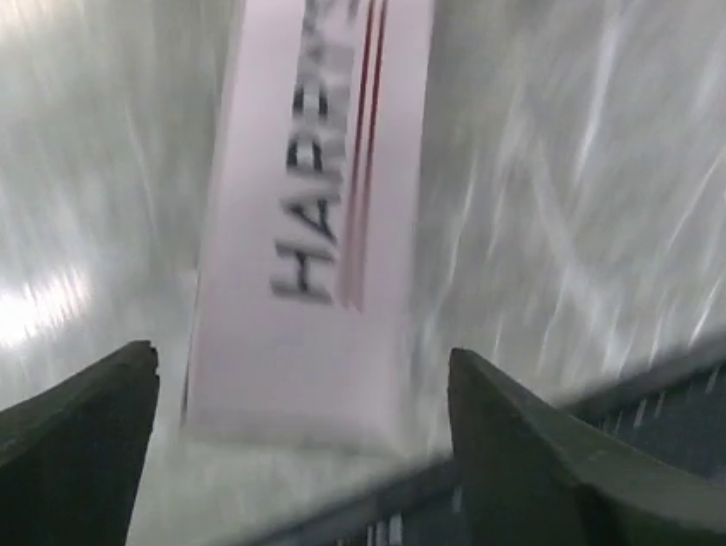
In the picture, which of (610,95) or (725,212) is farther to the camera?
(725,212)

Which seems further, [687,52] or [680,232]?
[680,232]

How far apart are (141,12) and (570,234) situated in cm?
19.4

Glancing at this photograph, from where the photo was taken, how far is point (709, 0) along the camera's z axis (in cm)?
28.0

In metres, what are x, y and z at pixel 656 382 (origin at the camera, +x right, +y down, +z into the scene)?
(0.145, 0.054, 0.337)

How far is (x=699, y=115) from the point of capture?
296 millimetres

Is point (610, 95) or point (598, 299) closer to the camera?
point (610, 95)

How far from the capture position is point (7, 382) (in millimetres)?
247

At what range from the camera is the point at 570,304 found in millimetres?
308

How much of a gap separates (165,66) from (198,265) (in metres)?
0.073

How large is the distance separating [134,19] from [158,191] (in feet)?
0.193

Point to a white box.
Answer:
(316, 175)

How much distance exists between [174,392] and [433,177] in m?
0.135

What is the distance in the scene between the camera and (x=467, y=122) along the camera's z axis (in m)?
0.267

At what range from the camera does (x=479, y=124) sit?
26.9 centimetres

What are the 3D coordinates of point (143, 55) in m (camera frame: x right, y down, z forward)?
(-0.075, -0.074, 0.226)

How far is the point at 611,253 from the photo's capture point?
30.6cm

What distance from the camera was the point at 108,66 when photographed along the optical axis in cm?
22.4
